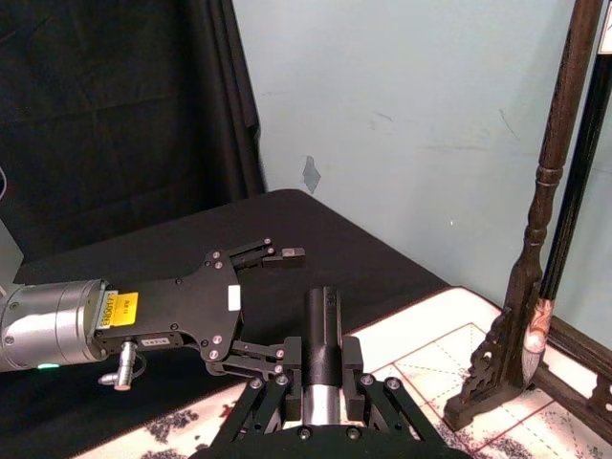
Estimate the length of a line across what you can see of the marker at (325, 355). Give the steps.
Physical span ~ 1.6 cm
Edges: (303, 355), (341, 355)
Span in pixels = 341 - 303 = 38 px
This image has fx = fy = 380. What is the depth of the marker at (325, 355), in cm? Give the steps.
Depth = focal length * physical span / span in pixels = 380 * 1.6 / 38 = 16.0 cm
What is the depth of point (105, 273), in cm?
56.4
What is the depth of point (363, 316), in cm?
41.8
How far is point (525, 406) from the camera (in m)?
0.304
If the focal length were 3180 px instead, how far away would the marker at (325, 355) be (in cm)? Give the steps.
Depth = focal length * physical span / span in pixels = 3180 * 1.6 / 38 = 133.9 cm
